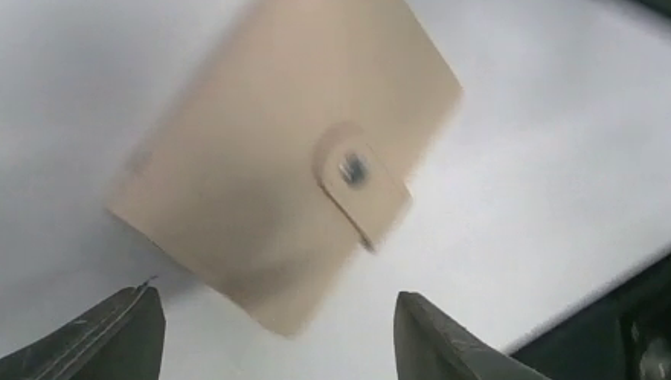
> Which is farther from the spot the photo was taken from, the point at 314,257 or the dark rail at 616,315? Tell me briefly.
The dark rail at 616,315 is deeper.
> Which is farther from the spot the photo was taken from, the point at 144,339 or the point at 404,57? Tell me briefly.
The point at 404,57 is deeper.
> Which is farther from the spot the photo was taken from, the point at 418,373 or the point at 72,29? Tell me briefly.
The point at 72,29 is deeper.
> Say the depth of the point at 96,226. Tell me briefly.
17.9 cm.
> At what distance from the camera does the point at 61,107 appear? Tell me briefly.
Roughly 16.9 cm from the viewpoint.
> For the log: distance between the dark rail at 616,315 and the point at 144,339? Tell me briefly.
27.6 cm or so.
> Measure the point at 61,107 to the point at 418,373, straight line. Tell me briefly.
11.3 cm
